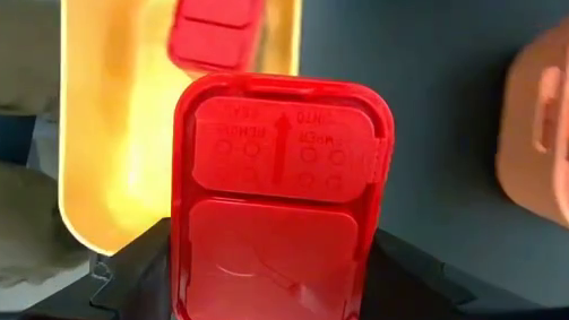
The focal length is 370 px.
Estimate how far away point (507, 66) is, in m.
0.263
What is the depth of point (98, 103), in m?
0.250
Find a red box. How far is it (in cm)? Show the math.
Position in the image: (270, 204)
Opposite edges: (172, 197), (377, 221)
Apparent span = sqrt((377 - 172)^2 + (221 - 197)^2) = 206 px
True span ≈ 4.7 cm
Depth = focal length * true span / apparent span = 370 * 4.7 / 206 = 8.4 cm
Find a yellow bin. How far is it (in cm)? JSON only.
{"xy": [114, 107], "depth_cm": 26.9}
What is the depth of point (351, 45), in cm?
27.6
